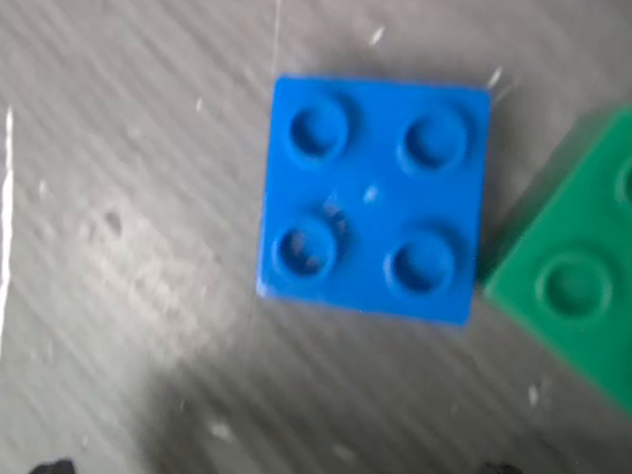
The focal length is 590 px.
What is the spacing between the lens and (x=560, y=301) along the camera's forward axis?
80 millimetres

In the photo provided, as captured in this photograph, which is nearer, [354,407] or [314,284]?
[314,284]

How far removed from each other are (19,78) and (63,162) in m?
0.018

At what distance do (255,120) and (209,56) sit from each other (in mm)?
14

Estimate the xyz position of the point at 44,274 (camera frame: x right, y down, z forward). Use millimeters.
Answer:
(-54, 6, 117)

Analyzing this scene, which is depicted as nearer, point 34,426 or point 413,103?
point 413,103

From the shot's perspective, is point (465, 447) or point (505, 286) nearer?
point (505, 286)

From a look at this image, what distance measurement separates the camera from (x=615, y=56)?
3.76 inches

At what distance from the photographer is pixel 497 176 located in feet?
0.330

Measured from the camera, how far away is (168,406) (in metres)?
0.115

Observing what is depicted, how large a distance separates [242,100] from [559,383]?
0.070 metres

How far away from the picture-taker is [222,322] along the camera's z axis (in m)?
0.112

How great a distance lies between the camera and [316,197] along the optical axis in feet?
0.280

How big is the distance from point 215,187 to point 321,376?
0.120 feet

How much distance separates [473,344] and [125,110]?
0.074 meters

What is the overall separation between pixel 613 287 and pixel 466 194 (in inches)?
0.83

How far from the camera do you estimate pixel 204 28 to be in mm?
106

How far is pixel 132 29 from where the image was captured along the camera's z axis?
108 millimetres

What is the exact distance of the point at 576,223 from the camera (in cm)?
7.9

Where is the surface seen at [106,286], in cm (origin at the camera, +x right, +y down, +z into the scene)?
(-4.1, 0.8, 11.5)

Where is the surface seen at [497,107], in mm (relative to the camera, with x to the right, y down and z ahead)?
(30, -21, 99)
